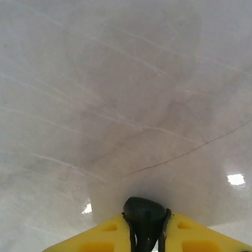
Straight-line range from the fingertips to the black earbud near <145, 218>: 1.5 cm.
